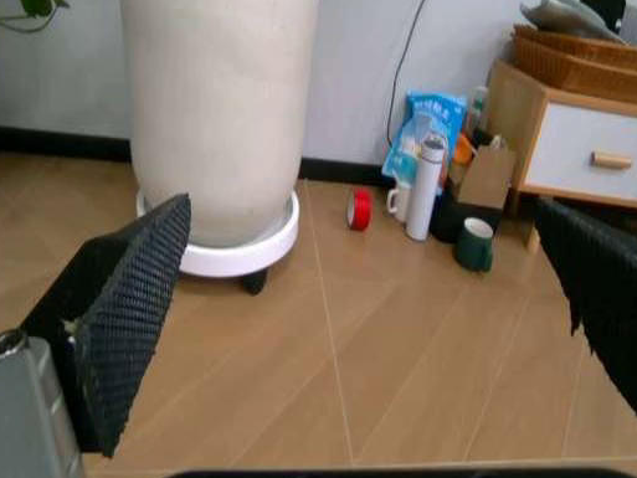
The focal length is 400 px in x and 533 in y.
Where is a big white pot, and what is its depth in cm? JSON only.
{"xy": [219, 51], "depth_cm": 69.6}
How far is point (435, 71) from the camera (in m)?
1.33
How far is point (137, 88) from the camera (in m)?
0.78
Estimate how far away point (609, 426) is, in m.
0.82
